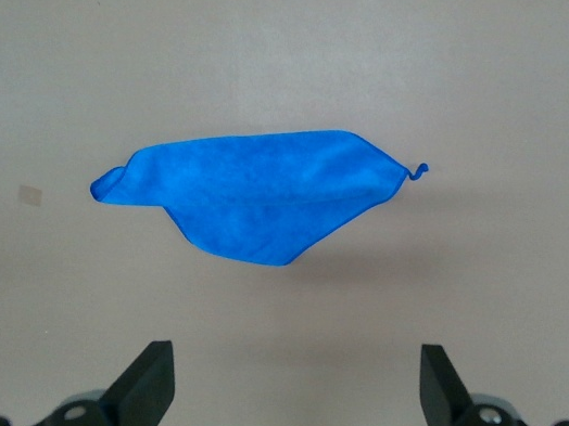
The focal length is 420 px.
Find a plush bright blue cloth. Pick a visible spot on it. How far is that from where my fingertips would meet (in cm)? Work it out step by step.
Where the fingertips would meet: at (300, 352), depth: about 16.4 cm
Plush bright blue cloth: at (254, 198), depth: about 53.8 cm
Forward = object depth - fingertip depth = 53.8 - 16.4 = 37.4 cm
Right of the fingertips: about -8.4 cm
Down from the fingertips: about -6.1 cm
Distance = sqrt(forward^2 + right^2 + down^2) = sqrt(37.4^2 + (-8.4)^2 + (-6.1)^2) = 38.8 cm
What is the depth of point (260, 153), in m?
0.529
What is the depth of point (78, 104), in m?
0.524
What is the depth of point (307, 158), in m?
0.529
